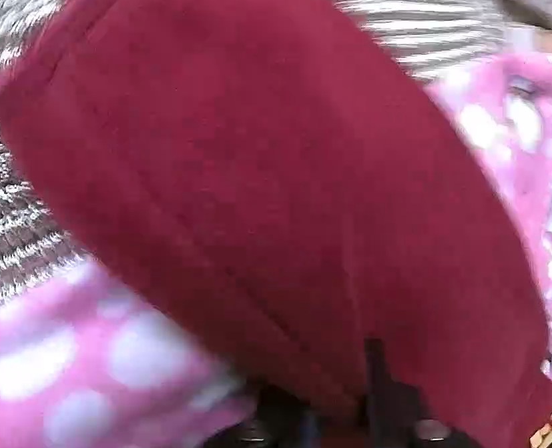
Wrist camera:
Out of the point at (97, 17) and the point at (300, 213), the one further from the camera is the point at (300, 213).
The point at (203, 350) sits 3.5 inches from the camera.
The camera sees the point at (549, 164) at a depth of 8.2 inches.
The point at (280, 435) lies at roughly 3.1 inches from the camera.
As far as I can tell, the point at (530, 191) is 7.9 inches from the camera.
From the viewpoint of this photo, the point at (402, 229) is 4.8 inches away.
In the real scene, the point at (549, 164) and the point at (97, 17) are separated by 9.6 inches, point to point.
